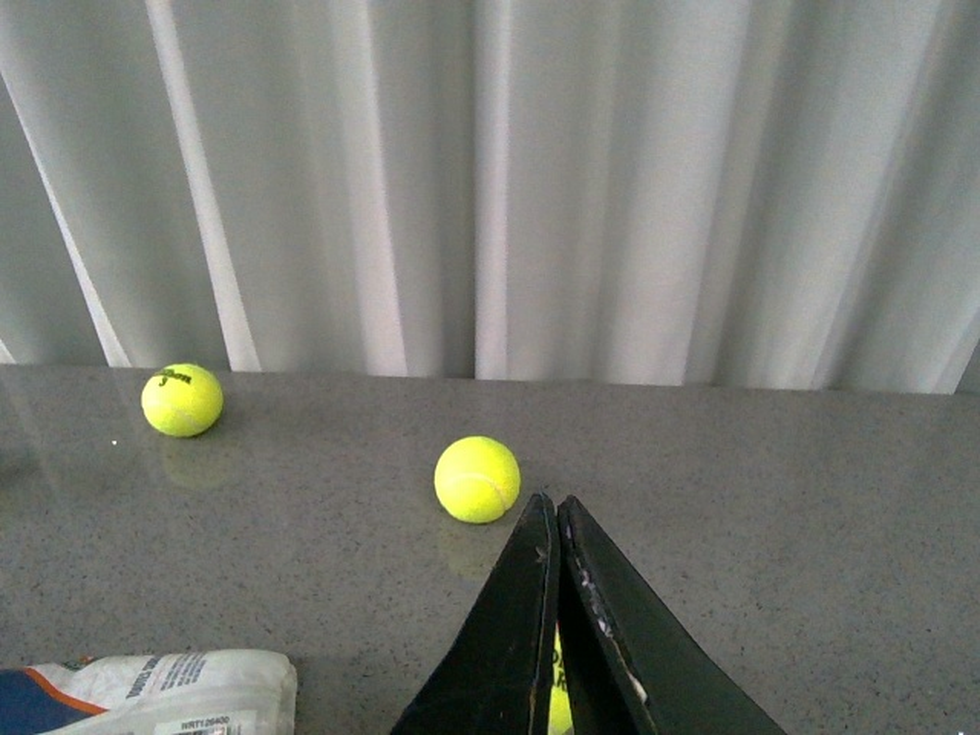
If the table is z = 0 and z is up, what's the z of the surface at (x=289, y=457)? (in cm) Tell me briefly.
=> Measured up from the table, the surface at (x=289, y=457) is at 0.0 centimetres.
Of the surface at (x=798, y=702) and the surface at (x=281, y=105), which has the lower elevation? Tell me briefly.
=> The one that's lower is the surface at (x=798, y=702).
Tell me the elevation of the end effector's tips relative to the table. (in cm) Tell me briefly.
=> The fingertips are 28.3 centimetres off the table.
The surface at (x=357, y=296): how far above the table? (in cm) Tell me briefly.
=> Relative to the table, the height of the surface at (x=357, y=296) is 9.5 centimetres.
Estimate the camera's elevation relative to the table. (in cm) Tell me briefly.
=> The lens's height over the table is 35.2 centimetres.
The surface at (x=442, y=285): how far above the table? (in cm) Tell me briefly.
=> The surface at (x=442, y=285) is 11.0 centimetres above the table.
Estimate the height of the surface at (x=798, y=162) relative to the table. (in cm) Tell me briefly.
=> Relative to the table, the height of the surface at (x=798, y=162) is 24.6 centimetres.
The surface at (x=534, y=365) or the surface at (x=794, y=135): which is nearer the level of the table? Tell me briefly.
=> The one that's lower is the surface at (x=534, y=365).
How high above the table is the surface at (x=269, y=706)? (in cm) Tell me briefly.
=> The surface at (x=269, y=706) is 4.5 centimetres above the table.
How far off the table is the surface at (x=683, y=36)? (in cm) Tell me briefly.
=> The surface at (x=683, y=36) is 35.2 centimetres above the table.
